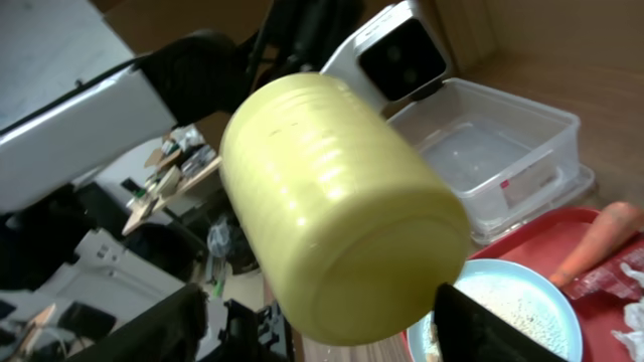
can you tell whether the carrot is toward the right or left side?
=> right
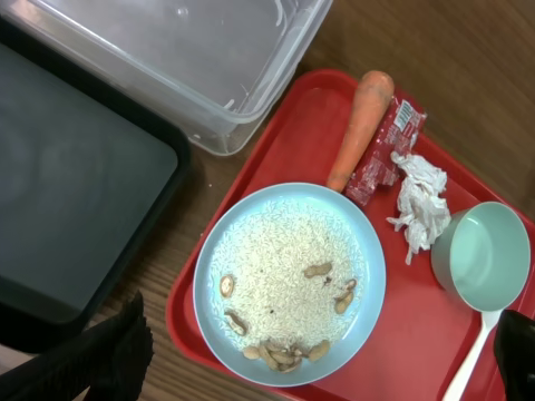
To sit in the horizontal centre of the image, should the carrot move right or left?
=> left
